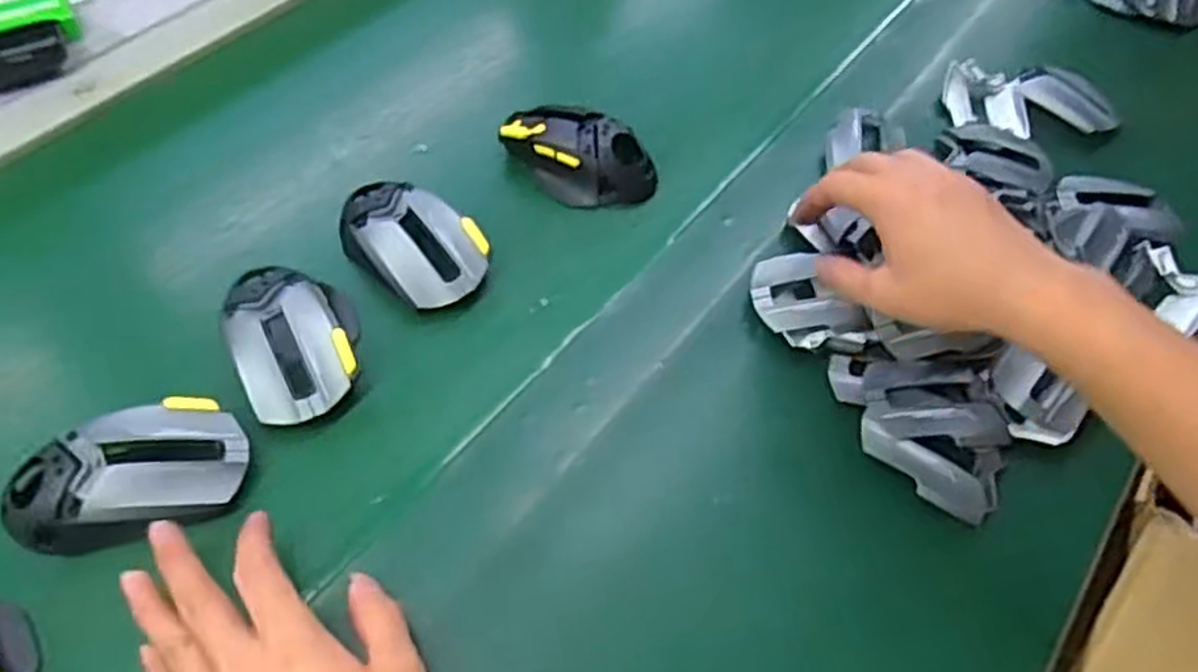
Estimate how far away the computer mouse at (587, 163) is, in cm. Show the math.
Opposite edges: (508, 152), (648, 153)
Real span ~ 9.8 cm
Span in pixels = sqrt((648 - 508)**2 + (153 - 152)**2) = 140 px
Focal length ~ 840 px
Distance = focal length * real span / span in pixels = 840 * 9.8 / 140 = 58.8 cm
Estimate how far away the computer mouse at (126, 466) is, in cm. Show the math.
Opposite edges: (0, 511), (249, 440)
Real span ~ 13.3 cm
Span in pixels = sqrt((249 - 0)**2 + (511 - 440)**2) = 259 px
Distance = focal length * real span / span in pixels = 840 * 13.3 / 259 = 43.1 cm
